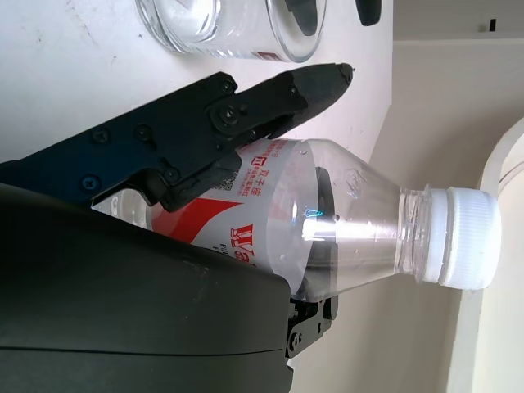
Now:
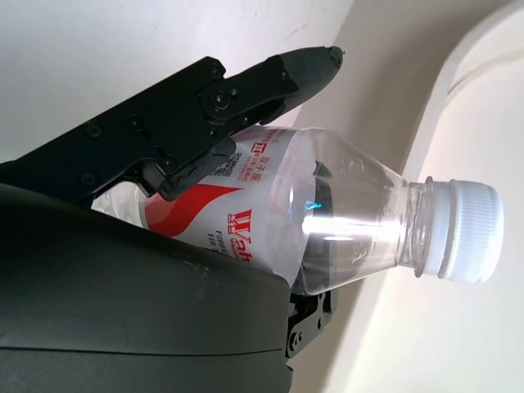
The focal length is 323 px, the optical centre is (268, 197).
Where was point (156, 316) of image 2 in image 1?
on the gripper
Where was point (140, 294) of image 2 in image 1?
on the gripper
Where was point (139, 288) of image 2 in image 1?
on the gripper
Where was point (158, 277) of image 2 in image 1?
on the gripper
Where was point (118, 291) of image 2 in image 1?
on the gripper
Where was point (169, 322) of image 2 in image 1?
on the gripper
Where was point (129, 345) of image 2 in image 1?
on the gripper
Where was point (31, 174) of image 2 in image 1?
on the gripper
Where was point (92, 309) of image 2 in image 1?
on the gripper
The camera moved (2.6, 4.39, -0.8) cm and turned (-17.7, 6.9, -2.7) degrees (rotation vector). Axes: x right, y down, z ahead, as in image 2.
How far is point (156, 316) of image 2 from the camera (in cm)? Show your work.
Same point in image 1: it moves with the camera, so can't triangulate
Estimated depth ~ 6.1 cm
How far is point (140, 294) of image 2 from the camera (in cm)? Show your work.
Same point in image 1: it moves with the camera, so can't triangulate
Estimated depth ~ 5.9 cm
